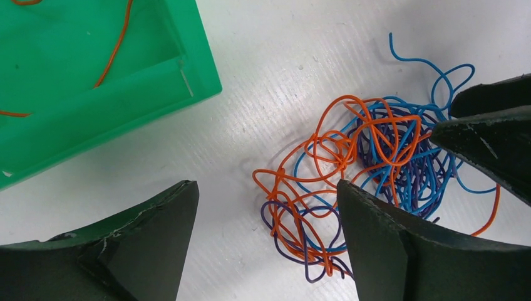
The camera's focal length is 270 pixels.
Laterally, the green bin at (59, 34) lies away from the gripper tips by 11 cm left.
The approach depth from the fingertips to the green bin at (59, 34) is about 6 cm.
